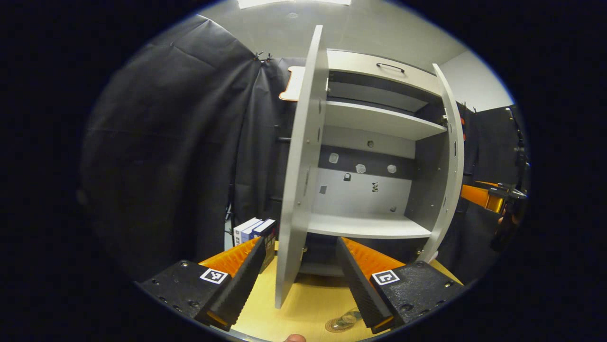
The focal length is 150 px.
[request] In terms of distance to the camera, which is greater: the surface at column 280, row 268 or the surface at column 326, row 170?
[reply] The surface at column 326, row 170 is the more distant one.
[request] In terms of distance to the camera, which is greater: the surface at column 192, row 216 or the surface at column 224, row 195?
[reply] The surface at column 224, row 195 is the more distant one.
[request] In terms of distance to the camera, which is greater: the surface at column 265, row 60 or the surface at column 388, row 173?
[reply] The surface at column 265, row 60 is the more distant one.
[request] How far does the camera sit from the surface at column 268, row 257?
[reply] Its depth is about 57.3cm.
